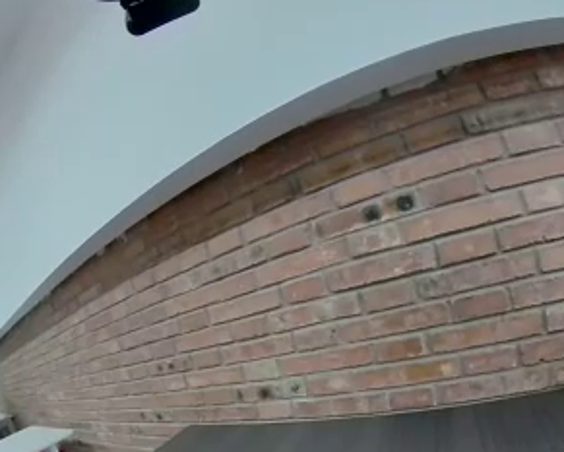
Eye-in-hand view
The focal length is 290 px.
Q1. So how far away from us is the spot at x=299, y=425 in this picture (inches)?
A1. It's about 23.4 in away.

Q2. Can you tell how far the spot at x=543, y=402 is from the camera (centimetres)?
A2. 35.1 cm or so.

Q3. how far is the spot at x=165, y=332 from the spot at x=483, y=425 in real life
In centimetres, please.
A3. I'd say 88.3 cm.

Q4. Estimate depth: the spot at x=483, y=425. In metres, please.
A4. That's 0.363 m.

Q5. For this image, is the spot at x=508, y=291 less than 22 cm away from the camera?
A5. Nope

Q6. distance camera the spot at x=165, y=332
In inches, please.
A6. Around 33.5 in.

